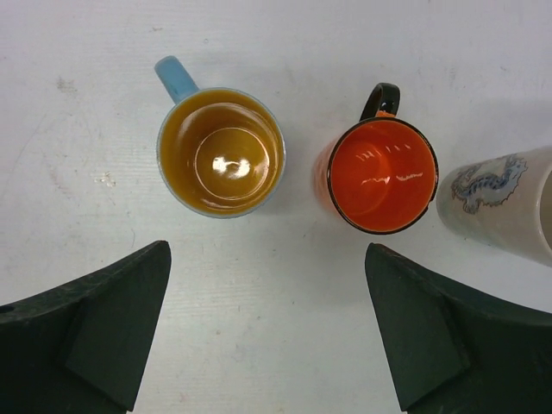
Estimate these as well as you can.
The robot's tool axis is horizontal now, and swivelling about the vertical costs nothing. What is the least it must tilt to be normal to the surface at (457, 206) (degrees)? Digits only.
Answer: 5
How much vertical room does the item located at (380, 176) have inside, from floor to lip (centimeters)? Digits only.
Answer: 8
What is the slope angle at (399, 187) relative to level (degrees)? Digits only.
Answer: 89
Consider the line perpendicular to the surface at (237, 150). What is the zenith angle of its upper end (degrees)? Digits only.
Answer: 15
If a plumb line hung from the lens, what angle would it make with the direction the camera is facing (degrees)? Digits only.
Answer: 5
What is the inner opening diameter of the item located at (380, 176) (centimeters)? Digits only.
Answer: 8
